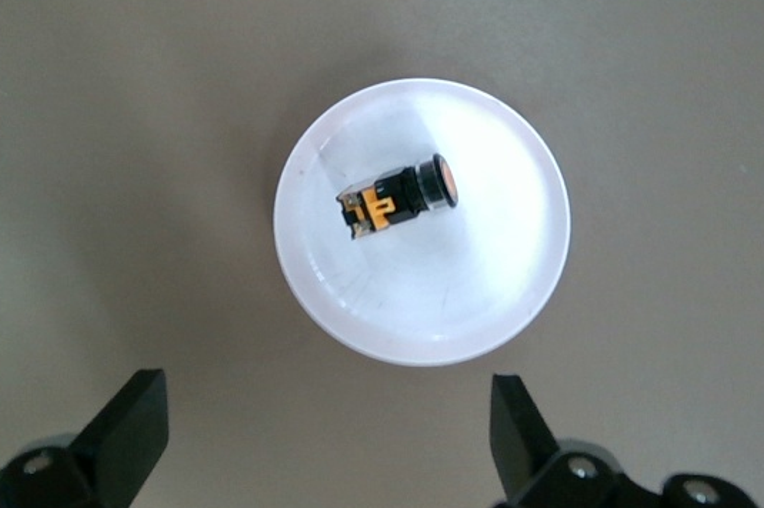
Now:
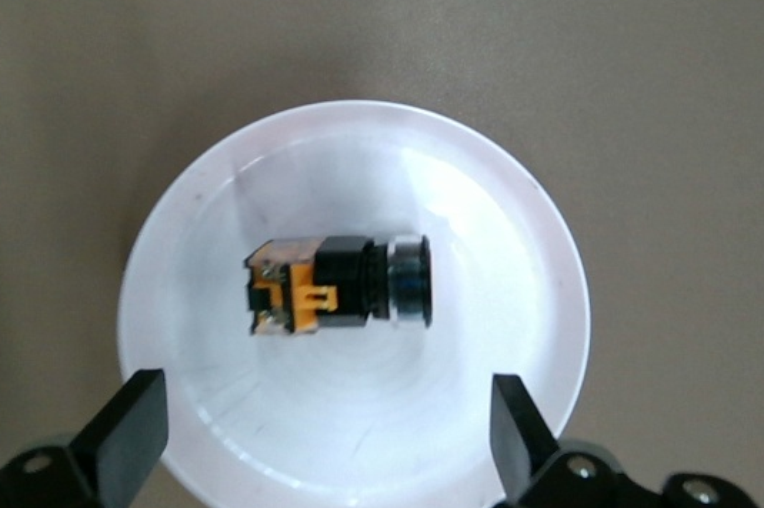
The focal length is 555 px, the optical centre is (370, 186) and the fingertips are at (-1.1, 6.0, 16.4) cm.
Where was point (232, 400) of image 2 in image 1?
[358, 290]
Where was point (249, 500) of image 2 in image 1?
[386, 347]
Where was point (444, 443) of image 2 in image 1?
[497, 285]
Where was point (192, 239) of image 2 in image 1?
[304, 198]
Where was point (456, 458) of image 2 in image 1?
[509, 294]
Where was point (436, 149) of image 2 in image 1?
[434, 99]
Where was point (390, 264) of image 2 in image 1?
[418, 176]
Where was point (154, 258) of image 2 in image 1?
[287, 215]
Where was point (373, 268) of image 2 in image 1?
[409, 181]
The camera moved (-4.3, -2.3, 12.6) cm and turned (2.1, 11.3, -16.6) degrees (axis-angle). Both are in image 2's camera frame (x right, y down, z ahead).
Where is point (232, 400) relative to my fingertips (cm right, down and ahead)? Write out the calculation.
In image 1: (358, 290)
Lens distortion: small
Corrected for the turn = (358, 290) rotated by (-2.1, -11.3, 16.6) degrees = (214, 290)
Shift in y = 290 - 400 = -110 px
Pixels from centre = 290 - 186 = 104 px
Depth = (focal length · move down - pixels from centre · move ahead) / shift = (555 · (-2.3) - 104 · 12.6) / (-110) = (-1276.5 - 1310.4) / (-110) = -2586.9 / (-110) = 23.5 cm
Right of the camera = (x - centre x) · depth / focal length = (232 - 370) · 23.5 / 555 = -5.8 cm
Down from the camera = (y - centre y) · depth / focal length = (400 - 186) · 23.5 / 555 = 9.1 cm
From the fingertips = (right, down, depth) - fingertips = (-5.8, 9.1, 23.5) - (-1.1, 6.0, 16.4) = (-4.7, 3.1, 7.1) cm
Between the fingers? no
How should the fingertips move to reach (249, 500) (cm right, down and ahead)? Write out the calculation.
In image 1: (386, 347)
Lens distortion: small
Corrected for the turn = (386, 347) rotated by (-2.1, -11.3, 16.6) degrees = (225, 355)
Shift in y = 355 - 500 = -145 px
Pixels from centre = 355 - 186 = 169 px
Depth = (focal length · move down - pixels from centre · move ahead) / shift = (555 · (-2.3) - 169 · 12.6) / (-145) = (-1276.5 - 2129.4) / (-145) = -3405.9 / (-145) = 23.5 cm
Right of the camera ≈ -5.2 cm
Down from the camera ≈ 13.5 cm
From the fingertips = (right, down, depth) - fingertips = (-5.2, 13.5, 23.5) - (-1.1, 6.0, 16.4) = (-4.1, 7.5, 7.1) cm
Between the fingers? no
